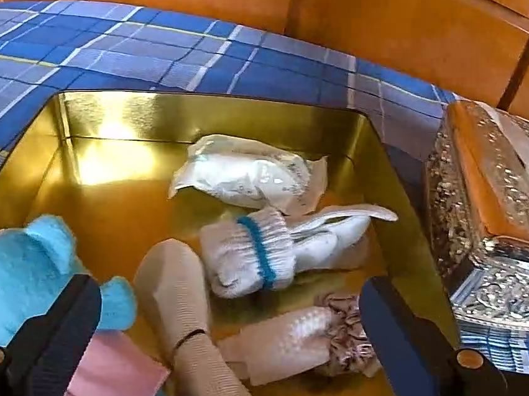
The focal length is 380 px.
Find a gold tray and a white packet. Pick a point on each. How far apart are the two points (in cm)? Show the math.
Gold tray: at (82, 125), depth ≈ 32.5 cm
White packet: at (251, 174), depth ≈ 26.7 cm
Gap across the image ≈ 15.4 cm
Depth gap = 32.5 - 26.7 = 5.8 cm
Total distance = √(gap across the image² + depth gap²) = √(15.4² + 5.8²) = 16.5 cm
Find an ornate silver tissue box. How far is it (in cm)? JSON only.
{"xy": [512, 229], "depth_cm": 17.0}
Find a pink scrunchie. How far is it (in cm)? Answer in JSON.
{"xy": [344, 336], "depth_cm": 18.2}
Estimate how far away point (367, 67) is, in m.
0.516
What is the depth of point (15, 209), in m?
0.245
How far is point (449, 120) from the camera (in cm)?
27.5
